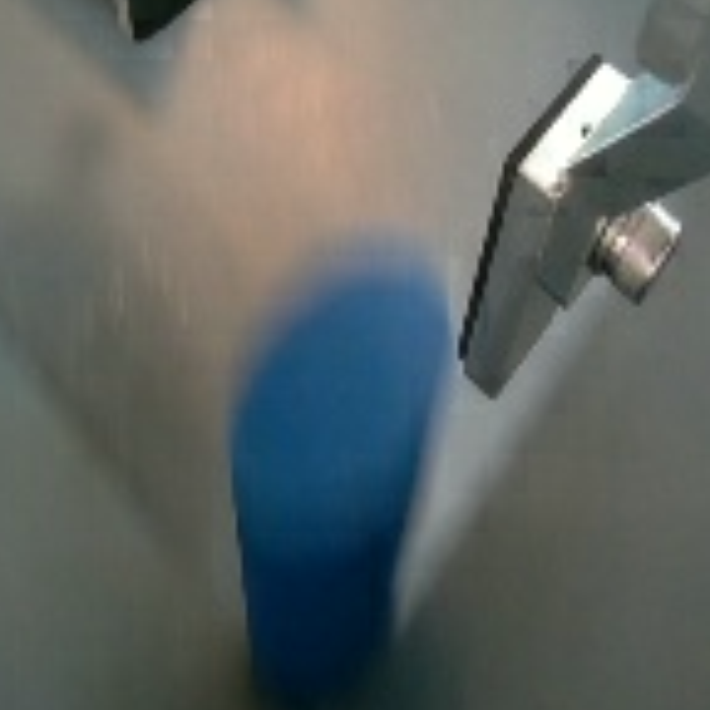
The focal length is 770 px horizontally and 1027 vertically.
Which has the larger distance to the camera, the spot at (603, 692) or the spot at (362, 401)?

the spot at (603, 692)

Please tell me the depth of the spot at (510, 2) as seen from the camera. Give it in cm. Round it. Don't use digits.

thirty-five centimetres

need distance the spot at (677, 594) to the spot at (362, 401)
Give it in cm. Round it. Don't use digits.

eight centimetres

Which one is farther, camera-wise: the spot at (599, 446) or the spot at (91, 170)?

the spot at (91, 170)

